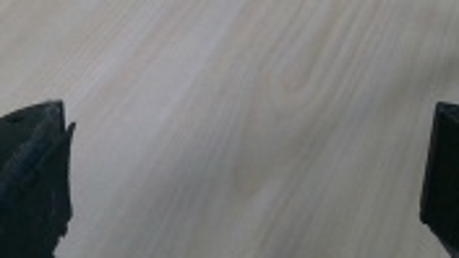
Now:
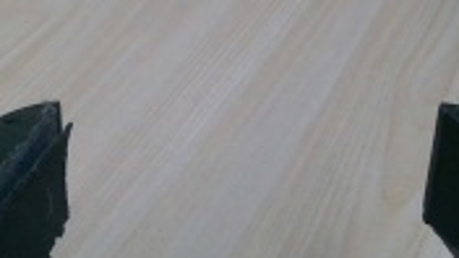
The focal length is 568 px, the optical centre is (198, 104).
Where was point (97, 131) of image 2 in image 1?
out of view
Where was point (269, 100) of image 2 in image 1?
[130, 95]
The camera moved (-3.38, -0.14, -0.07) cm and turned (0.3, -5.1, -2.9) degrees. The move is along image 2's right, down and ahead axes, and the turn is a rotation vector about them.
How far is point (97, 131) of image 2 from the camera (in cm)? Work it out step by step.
Match in image 1: out of view, so can't triangulate
Estimated depth ≈ 21.0 cm
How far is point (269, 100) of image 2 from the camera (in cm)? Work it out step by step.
Match in image 1: (130, 95)
Lens distortion: small
With the camera's turn undone = (130, 95) rotated by (-0.3, 5.1, 2.9) degrees = (181, 96)
Shift in x = 181 - 269 = -88 px
Pixels from centre = 181 - 198 = -17 px
Depth = (focal length * move right - pixels from centre * move ahead) / shift = (568 * (-3.38) - (-17) * (-0.07)) / (-88) = (-1919.84 - 1.19) / (-88) = -1921.03 / (-88) = 21.8 cm
